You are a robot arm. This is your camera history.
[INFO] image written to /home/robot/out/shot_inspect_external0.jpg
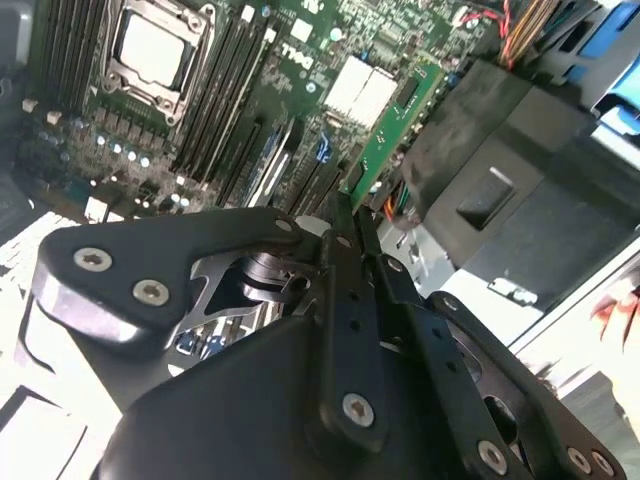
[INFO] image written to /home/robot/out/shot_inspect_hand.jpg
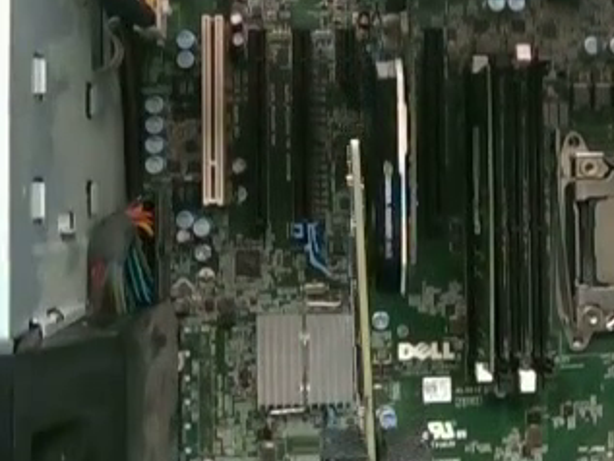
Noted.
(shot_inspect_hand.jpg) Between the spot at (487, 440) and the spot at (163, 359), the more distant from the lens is the spot at (487, 440).
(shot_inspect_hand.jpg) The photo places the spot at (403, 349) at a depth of 0.363 meters.
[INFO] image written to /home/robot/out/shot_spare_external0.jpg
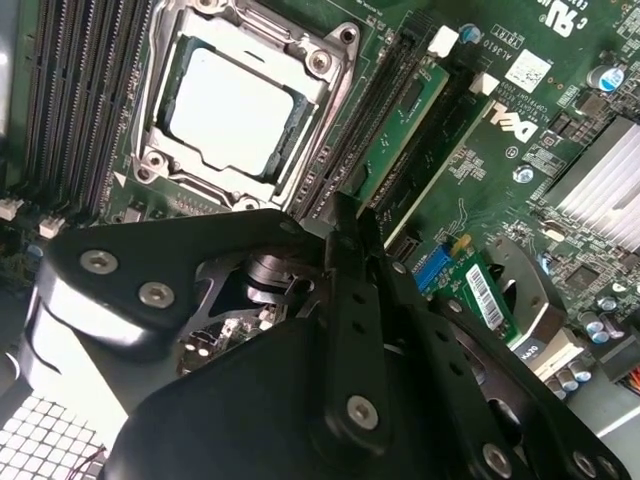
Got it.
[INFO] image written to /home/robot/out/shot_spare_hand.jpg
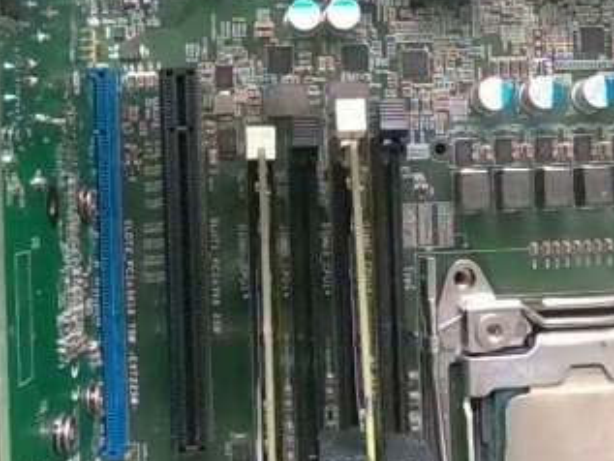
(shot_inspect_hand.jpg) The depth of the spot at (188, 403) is 0.363 meters.
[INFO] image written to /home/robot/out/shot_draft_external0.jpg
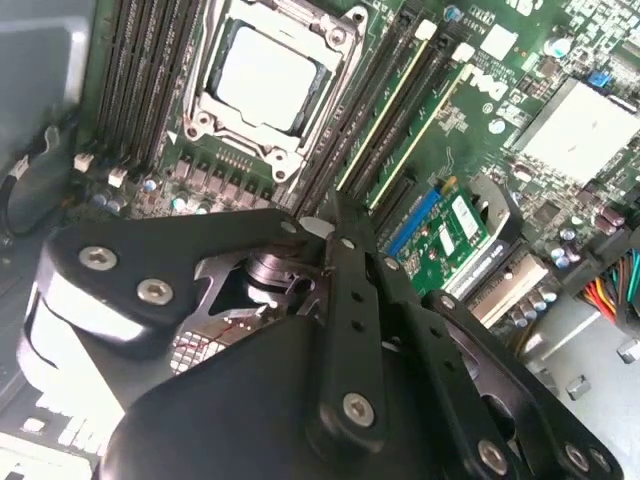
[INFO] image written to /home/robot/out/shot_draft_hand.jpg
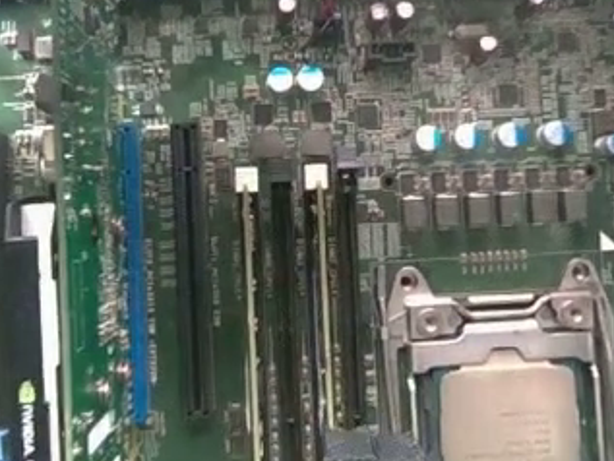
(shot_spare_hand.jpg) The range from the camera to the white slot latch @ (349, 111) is 0.170 meters.
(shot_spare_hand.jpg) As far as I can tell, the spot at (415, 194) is 0.190 meters from the camera.
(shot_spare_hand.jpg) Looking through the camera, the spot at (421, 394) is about 0.192 meters away.
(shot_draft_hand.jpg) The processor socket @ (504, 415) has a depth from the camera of 0.241 meters.
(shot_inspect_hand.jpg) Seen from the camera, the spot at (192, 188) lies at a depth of 0.354 meters.
